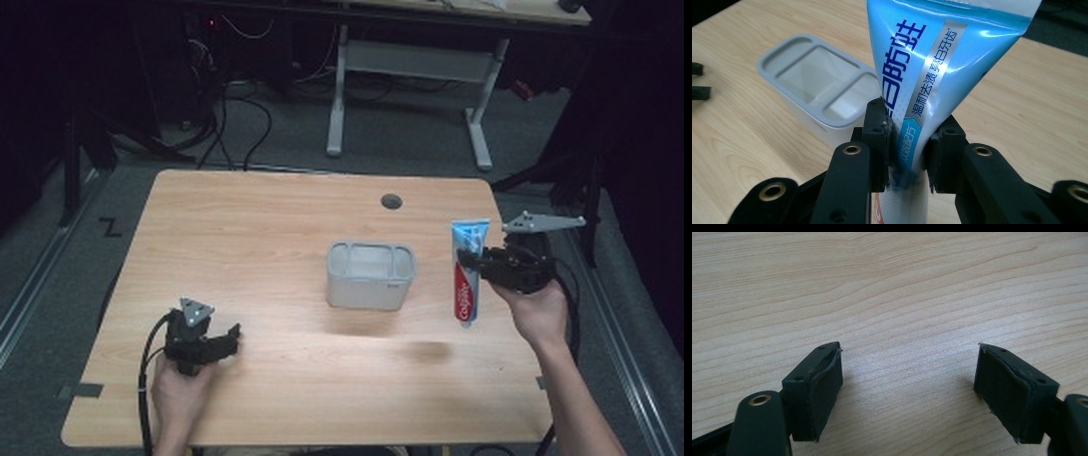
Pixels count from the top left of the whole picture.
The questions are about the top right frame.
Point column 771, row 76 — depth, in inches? around 9.0in
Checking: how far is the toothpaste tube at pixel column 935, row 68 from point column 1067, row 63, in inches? around 16.1in
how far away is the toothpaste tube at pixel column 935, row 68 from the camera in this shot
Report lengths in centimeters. around 7.5cm
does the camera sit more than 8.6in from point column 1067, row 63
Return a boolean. true
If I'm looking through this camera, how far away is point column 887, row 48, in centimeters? around 8.1cm
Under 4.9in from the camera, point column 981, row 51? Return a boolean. true
